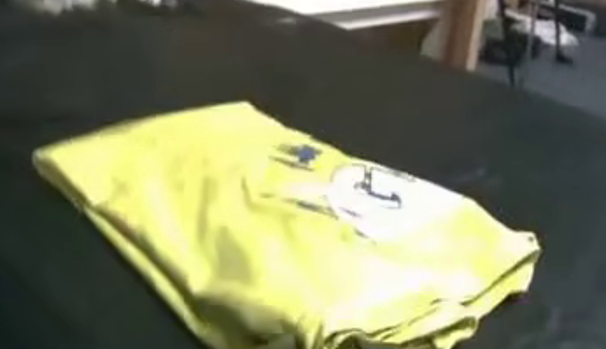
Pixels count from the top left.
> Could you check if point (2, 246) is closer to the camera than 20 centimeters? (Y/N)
N
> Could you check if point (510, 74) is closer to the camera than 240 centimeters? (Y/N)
N
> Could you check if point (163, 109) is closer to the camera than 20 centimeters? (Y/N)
N
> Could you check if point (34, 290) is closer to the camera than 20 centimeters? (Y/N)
N
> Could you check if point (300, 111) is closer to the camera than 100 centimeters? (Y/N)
Y
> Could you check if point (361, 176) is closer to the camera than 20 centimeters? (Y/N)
N
